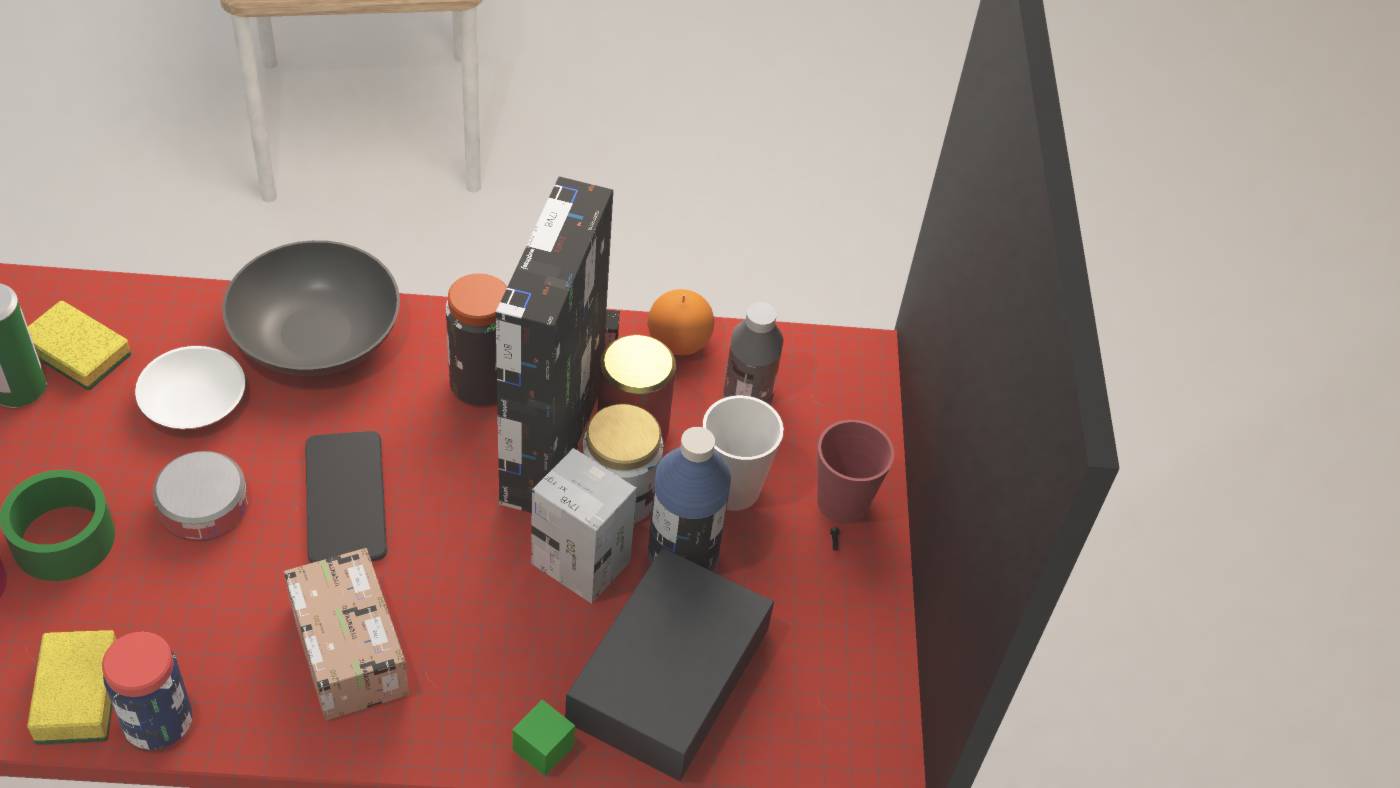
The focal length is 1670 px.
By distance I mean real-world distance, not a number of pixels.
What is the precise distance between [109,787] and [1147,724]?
1541mm

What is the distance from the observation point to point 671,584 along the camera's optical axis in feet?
5.061

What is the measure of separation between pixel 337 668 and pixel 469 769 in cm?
14.6

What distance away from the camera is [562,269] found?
1.461 meters

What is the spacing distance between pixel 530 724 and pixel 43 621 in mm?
462

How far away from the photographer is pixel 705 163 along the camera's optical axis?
10.773ft

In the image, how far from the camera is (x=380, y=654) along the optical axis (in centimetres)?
146.2

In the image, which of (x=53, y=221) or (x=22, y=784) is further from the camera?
(x=53, y=221)

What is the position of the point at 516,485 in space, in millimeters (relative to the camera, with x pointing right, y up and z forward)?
(-177, -88, 1613)

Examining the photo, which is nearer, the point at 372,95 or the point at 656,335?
the point at 656,335

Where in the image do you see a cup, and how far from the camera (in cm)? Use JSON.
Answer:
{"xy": [851, 459], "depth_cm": 167.1}

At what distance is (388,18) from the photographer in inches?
137.01

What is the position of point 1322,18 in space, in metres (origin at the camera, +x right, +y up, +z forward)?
(1.394, 0.841, 3.745)

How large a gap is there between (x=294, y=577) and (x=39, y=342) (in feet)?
1.377

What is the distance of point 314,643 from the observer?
146.3 cm

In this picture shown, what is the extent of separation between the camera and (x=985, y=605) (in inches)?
51.53

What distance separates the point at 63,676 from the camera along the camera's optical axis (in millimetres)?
1455

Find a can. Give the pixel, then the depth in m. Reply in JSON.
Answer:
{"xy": [638, 377], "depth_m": 1.619}

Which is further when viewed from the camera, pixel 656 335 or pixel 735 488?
pixel 656 335
